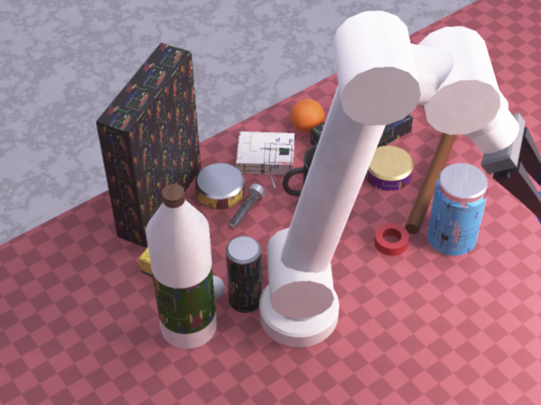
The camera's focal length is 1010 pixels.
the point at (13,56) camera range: 325 centimetres.
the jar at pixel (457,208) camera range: 158 centimetres.
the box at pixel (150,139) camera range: 156 centimetres.
